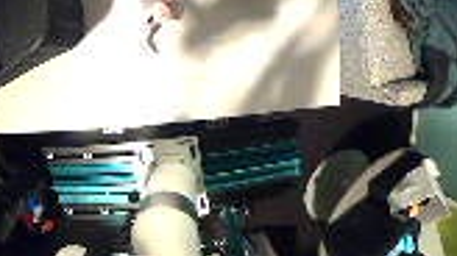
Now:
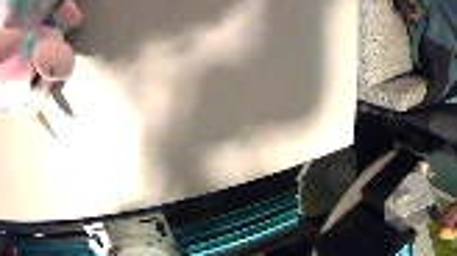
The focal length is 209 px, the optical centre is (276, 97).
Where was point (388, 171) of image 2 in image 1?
[393, 168]
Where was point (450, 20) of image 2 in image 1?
[448, 28]
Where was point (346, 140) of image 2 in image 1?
[335, 99]
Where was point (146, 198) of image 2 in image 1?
[191, 113]
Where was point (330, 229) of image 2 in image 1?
[336, 220]
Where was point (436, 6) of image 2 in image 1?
[434, 16]
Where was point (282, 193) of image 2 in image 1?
[286, 140]
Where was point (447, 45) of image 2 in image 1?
[447, 51]
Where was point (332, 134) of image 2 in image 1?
[323, 92]
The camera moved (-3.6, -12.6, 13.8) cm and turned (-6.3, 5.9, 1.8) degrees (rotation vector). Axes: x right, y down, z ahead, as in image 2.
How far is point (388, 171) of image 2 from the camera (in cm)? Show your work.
Match in image 1: (393, 168)
Lens distortion: too large to triangulate
Estimated depth: about 92.5 cm
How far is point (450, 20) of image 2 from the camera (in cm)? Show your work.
Match in image 1: (448, 28)
Lens distortion: too large to triangulate
Estimated depth: about 82.2 cm
